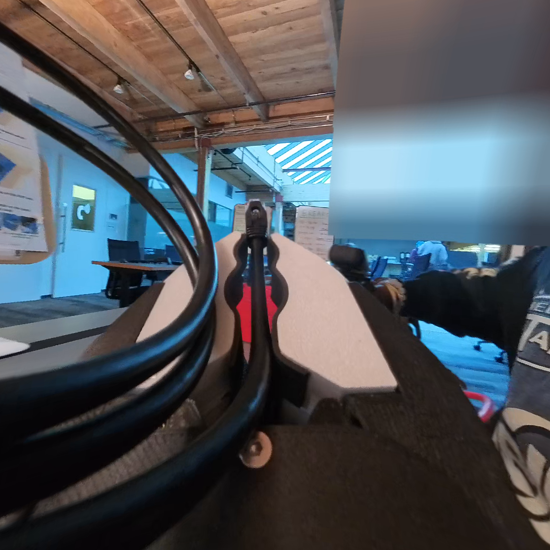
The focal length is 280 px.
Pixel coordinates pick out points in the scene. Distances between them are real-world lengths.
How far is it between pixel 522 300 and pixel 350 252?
0.206 metres

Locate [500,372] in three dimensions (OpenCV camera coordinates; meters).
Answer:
(2.011, 0.856, 2.714)

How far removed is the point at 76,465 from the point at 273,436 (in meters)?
0.031

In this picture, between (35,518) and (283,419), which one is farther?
(283,419)

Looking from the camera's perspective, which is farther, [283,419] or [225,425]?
[283,419]

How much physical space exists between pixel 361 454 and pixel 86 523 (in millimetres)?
42

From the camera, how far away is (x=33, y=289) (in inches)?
164.13

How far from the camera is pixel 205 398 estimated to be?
2.76 inches

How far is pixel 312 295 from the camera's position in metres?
0.091

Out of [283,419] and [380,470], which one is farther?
[283,419]

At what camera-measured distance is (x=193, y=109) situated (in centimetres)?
447.3

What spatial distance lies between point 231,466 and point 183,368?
0.024 meters

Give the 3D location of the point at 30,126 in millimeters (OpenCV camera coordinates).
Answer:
(-481, -293, 500)

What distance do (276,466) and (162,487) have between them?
18mm

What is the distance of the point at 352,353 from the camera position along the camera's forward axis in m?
0.074

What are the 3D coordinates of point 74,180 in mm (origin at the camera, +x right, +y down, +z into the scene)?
(-3504, -1653, 4547)

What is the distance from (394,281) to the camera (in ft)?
1.515

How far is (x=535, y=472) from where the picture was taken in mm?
214

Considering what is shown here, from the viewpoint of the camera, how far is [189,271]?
0.303ft

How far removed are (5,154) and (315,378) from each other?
667 mm

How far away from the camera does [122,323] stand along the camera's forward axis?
7.8 cm
